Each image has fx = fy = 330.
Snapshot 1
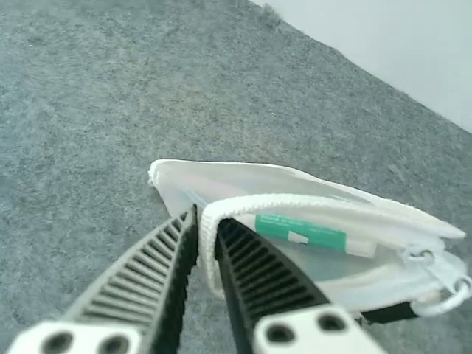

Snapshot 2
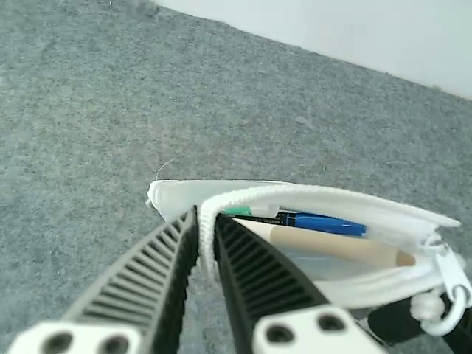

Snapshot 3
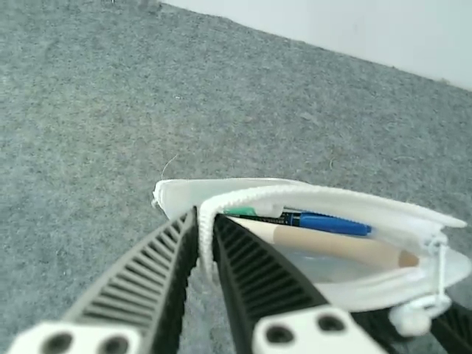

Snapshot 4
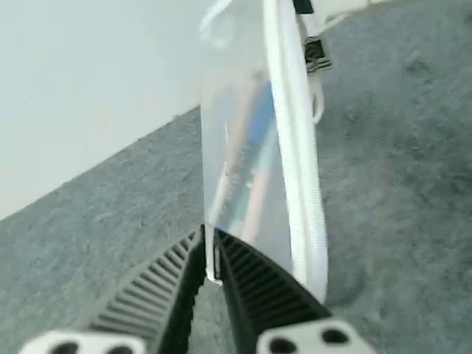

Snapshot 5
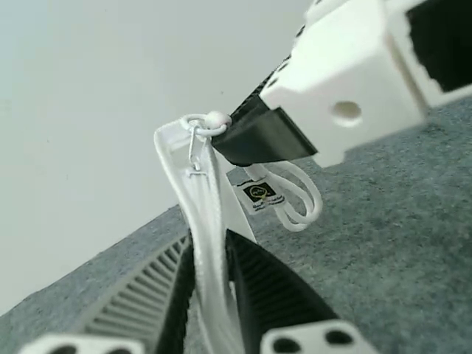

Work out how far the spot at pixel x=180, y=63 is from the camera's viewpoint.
About 49.5 cm

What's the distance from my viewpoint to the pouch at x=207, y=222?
About 12.9 cm

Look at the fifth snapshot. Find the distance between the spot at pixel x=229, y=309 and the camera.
About 12.0 cm

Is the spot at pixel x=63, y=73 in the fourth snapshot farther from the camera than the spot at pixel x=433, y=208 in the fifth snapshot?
Yes

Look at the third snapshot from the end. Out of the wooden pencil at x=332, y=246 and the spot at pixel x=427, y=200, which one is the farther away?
The spot at pixel x=427, y=200

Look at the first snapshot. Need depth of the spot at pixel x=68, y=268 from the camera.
About 26.1 cm

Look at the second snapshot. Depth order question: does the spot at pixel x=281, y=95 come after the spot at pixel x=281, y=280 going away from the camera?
Yes

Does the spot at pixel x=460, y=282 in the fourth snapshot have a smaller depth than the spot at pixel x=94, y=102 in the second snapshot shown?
Yes

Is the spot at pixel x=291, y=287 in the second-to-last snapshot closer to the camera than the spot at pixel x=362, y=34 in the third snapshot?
Yes

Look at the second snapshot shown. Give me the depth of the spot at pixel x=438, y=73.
About 42.4 cm

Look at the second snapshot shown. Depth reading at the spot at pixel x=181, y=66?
About 38.4 cm

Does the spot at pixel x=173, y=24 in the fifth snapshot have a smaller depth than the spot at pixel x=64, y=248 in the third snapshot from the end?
No

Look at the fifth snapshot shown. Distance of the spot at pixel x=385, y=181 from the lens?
About 35.0 cm

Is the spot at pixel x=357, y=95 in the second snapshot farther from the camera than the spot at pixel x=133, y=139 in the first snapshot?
Yes

